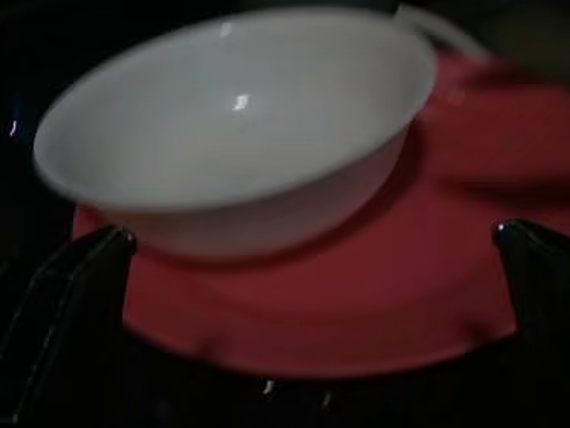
Camera-to-bowl seen at <239, 129> range?
A: 20.9 inches
B: 10.9 inches
B
Give me the range from the camera to point <280, 63>.
A: 17.2 inches
B: 11.3 inches
C: 26.3 inches
B
Which has the larger distance to the camera, point <142, 118> or point <521, 265>?
A: point <521, 265>
B: point <142, 118>
B
Checking: how far is point <407, 333> from my camera right now?
A: 4.5 inches
B: 7.7 inches
B
Measure how much further back point <501, 113> is relative to point <286, 350>.
A: 1.7 inches
B: 15.0 inches
C: 3.5 inches
D: 7.2 inches
C
Report the depth value at point <320, 173>.
A: 15.5 inches
B: 7.8 inches
B
